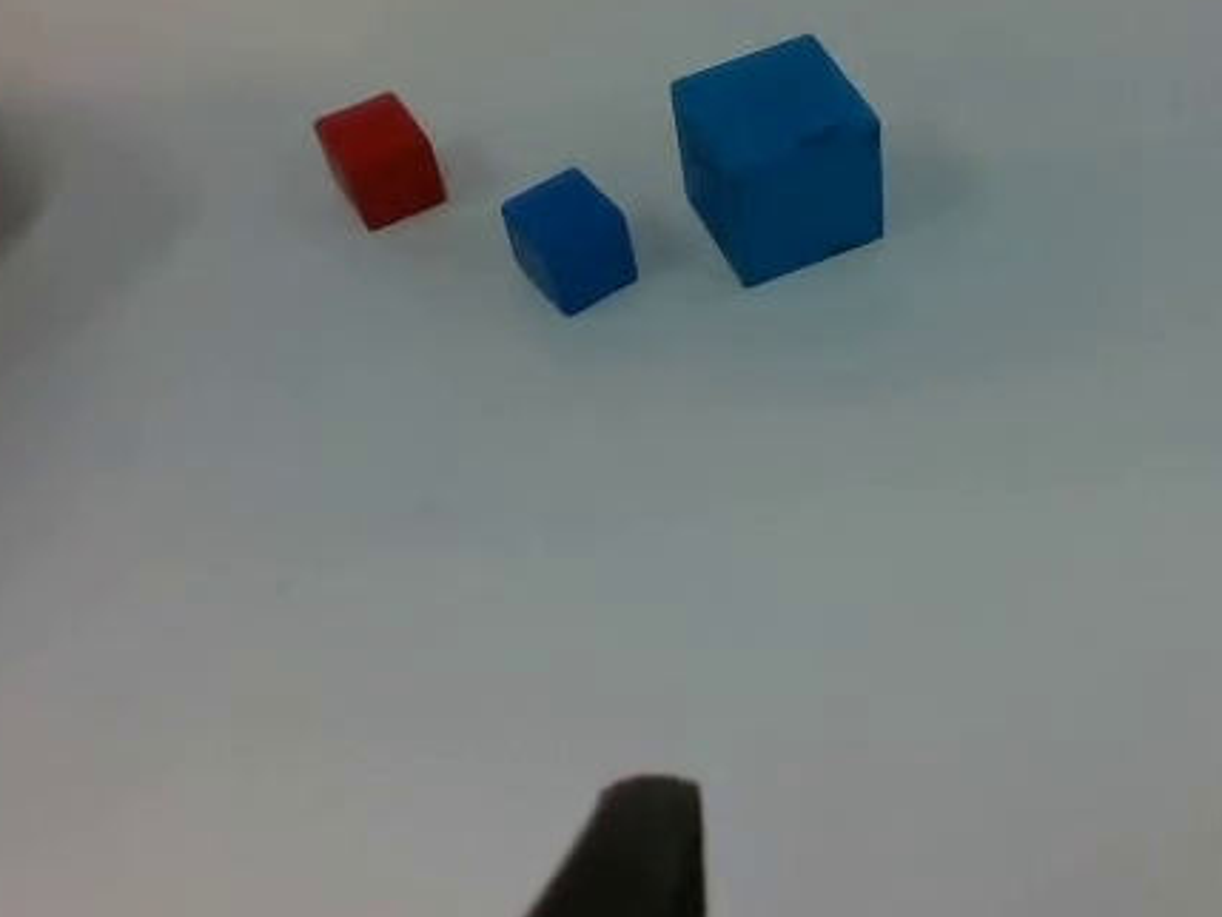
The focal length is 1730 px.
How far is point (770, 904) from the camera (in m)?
0.412
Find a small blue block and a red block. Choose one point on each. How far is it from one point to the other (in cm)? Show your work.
Small blue block: pixel (568, 240), depth ≈ 52.7 cm
Red block: pixel (377, 163), depth ≈ 55.8 cm
Gap across the image ≈ 7.0 cm
Depth gap = 55.8 - 52.7 = 3.1 cm
Total distance = √(gap across the image² + depth gap²) = √(7.0² + 3.1²) = 7.7 cm
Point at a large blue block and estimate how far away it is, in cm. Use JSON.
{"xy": [781, 158], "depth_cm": 51.3}
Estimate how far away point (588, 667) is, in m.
0.458
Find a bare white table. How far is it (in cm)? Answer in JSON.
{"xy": [1146, 608], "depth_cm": 45.9}
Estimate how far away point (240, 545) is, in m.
0.493
